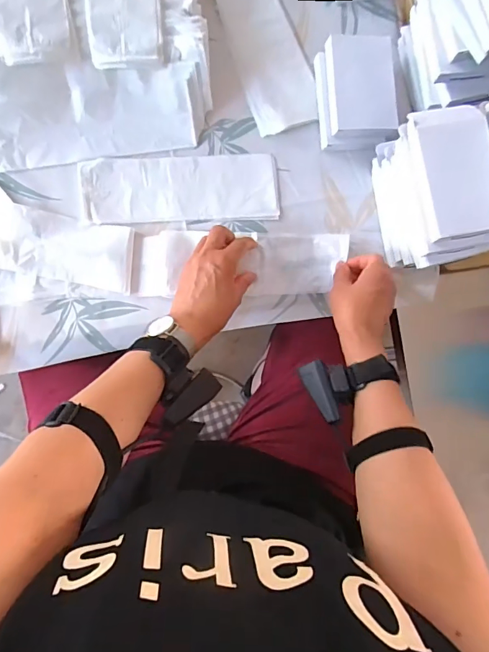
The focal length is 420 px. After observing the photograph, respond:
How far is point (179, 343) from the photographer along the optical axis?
1.403 ft

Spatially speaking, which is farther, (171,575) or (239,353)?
(239,353)

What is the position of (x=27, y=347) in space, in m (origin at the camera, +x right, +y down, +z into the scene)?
(-0.274, 0.027, 0.530)

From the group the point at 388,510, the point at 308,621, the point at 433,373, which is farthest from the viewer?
the point at 433,373

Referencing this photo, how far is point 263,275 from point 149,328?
0.191 meters

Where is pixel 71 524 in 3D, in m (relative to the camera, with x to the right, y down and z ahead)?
(-0.138, 0.158, 0.333)

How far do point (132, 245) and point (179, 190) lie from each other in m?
0.096

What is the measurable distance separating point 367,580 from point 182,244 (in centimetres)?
42.2

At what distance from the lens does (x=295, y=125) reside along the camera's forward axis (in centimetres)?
56.5

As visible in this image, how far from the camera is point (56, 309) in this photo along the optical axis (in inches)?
20.83

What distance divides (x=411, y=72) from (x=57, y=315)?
58.1 centimetres

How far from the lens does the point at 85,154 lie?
0.542 m

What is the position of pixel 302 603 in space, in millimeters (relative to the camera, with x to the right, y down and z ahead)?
(33, 158, 238)

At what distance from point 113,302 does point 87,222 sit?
106mm

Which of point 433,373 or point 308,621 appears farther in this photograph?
point 433,373

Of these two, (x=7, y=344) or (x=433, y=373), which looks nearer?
(x=7, y=344)

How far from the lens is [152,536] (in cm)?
27.7

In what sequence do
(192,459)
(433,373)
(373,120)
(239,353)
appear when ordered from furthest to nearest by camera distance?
1. (239,353)
2. (433,373)
3. (373,120)
4. (192,459)

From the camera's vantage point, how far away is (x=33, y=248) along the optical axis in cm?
52.3

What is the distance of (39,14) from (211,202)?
0.900 ft

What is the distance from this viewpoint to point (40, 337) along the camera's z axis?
52.9 cm

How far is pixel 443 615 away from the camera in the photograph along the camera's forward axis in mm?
309

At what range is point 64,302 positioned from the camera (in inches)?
20.91
